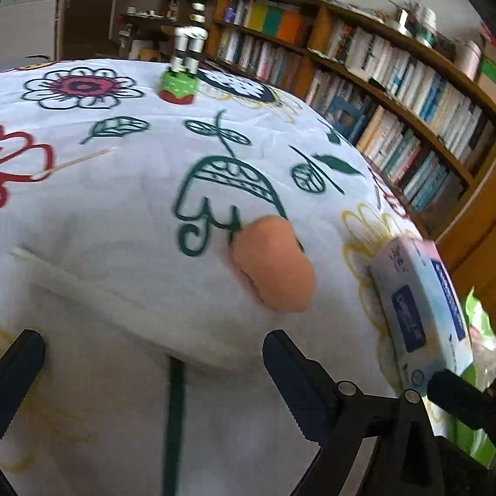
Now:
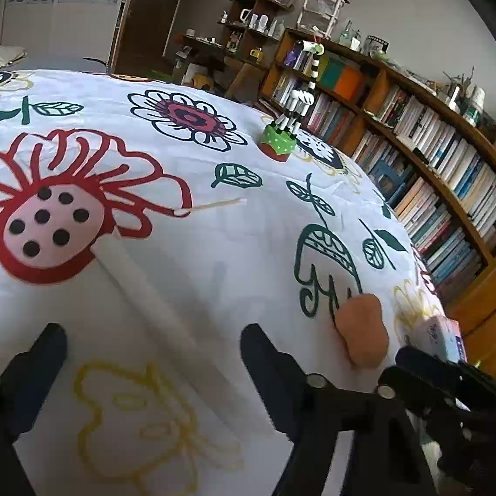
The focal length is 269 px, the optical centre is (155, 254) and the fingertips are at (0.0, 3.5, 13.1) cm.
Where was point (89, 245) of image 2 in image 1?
out of view
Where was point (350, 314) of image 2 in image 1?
[244, 245]
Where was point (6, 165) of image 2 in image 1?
out of view
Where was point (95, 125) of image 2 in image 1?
out of view
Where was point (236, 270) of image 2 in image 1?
[93, 218]
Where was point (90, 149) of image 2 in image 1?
out of view
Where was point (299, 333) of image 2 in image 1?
[173, 275]
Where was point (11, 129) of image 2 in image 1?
out of view
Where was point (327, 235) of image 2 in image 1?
[233, 164]
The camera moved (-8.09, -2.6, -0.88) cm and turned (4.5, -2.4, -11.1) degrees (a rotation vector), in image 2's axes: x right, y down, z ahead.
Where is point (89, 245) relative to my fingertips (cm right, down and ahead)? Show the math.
Match in image 1: out of view, so can't triangulate
Estimated depth ≈ 15.4 cm
Right of the camera = (x − centre x) × depth / focal length = (89 − 155) × 15.4 / 269 = -3.8 cm
Down from the camera = (y − centre y) × depth / focal length = (245 − 254) × 15.4 / 269 = -0.5 cm
From the fingertips = (right, down, depth) − fingertips = (-3.8, -0.5, 15.4) − (0.0, 3.5, 13.1) = (-3.8, -4.0, 2.3) cm
Between the fingers? no
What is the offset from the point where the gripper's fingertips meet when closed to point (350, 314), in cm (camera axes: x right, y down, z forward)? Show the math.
Match in image 1: (244, 245)
Lens distortion: too large to triangulate
Estimated depth ≈ 14.5 cm
Right of the camera ≈ 13.3 cm
Down from the camera ≈ 4.1 cm
From the fingertips = (right, down, depth) − fingertips = (13.3, 4.1, 14.5) − (0.0, 3.5, 13.1) = (13.3, 0.6, 1.4) cm
Between the fingers? no
